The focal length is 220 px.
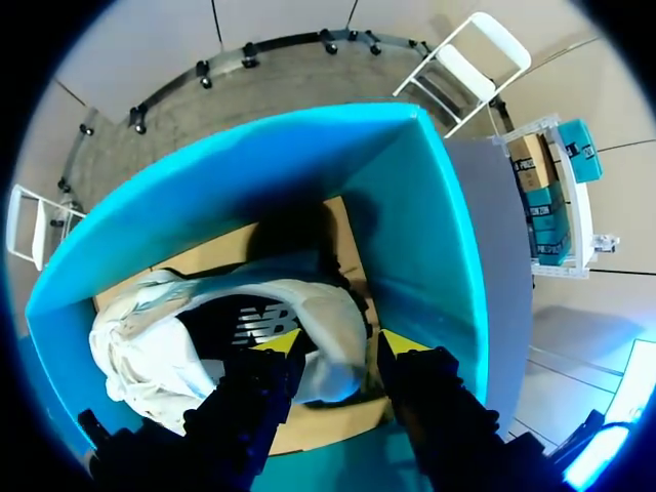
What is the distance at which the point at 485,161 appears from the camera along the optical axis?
0.255 metres

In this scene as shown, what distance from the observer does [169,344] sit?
78mm

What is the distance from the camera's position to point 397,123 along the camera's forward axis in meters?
0.071

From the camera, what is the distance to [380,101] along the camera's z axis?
103.4 cm

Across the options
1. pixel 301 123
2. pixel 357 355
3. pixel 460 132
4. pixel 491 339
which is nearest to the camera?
pixel 301 123

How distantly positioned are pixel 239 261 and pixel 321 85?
1.238m

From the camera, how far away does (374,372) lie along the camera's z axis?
209mm

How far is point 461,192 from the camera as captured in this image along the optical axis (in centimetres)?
7.2

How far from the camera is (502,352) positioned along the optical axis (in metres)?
0.274

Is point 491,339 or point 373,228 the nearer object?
point 373,228

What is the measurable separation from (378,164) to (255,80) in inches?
52.14

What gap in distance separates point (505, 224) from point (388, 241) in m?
0.263

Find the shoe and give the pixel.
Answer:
(154, 338)

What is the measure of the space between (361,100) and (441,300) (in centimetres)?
127.1

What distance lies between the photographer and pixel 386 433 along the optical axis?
199mm

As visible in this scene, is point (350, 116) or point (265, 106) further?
point (265, 106)

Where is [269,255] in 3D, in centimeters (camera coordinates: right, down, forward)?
(-6.6, 0.3, 18.6)

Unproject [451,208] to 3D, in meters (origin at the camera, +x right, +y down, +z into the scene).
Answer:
(0.041, -0.016, 0.072)
